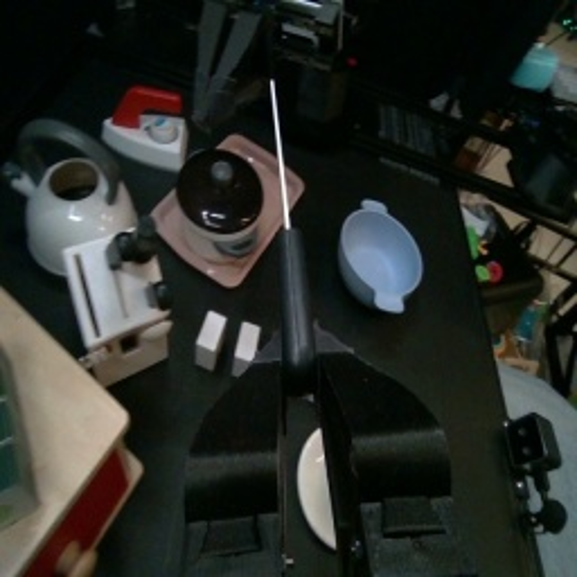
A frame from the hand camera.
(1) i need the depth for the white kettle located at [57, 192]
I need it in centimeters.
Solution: roughly 41 centimeters
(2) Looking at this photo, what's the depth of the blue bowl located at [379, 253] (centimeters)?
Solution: roughly 52 centimeters
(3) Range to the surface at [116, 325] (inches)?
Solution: roughly 11 inches
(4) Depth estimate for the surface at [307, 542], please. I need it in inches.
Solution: roughly 13 inches
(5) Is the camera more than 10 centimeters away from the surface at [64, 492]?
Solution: yes
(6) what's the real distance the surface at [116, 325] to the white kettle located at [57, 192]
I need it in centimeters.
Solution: roughly 21 centimeters
